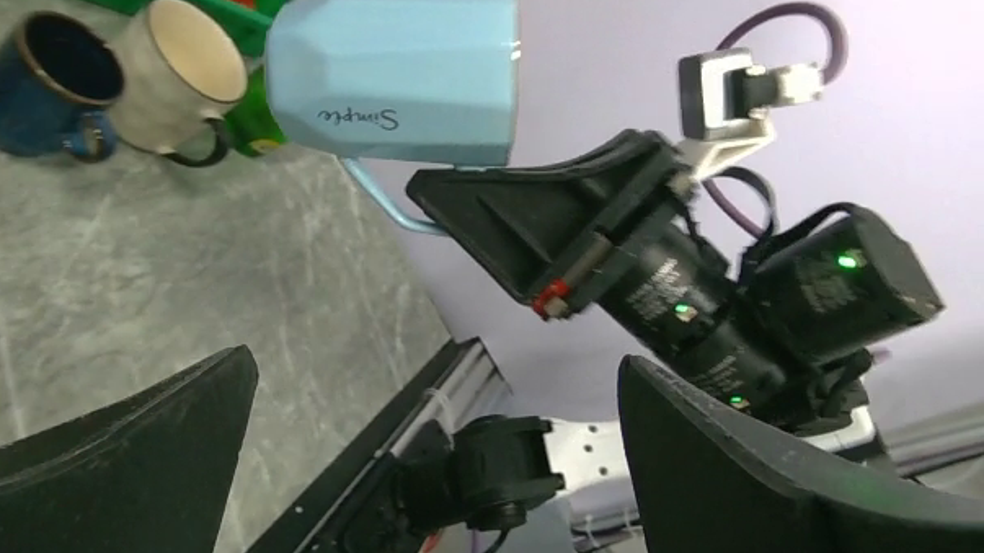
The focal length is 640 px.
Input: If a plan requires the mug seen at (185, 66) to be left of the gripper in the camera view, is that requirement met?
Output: yes
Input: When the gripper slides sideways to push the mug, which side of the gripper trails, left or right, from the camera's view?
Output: right
